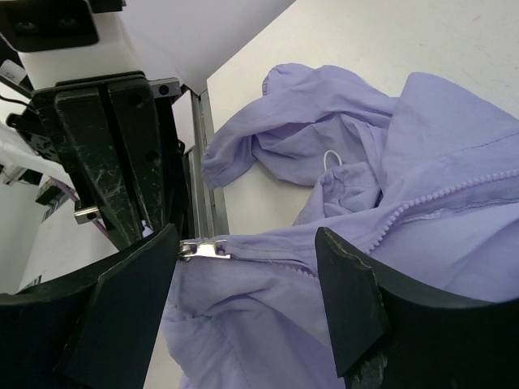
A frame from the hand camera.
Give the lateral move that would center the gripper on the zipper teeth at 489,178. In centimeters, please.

14.4 cm to the right

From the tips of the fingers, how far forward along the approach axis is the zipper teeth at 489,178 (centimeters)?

4.8 cm

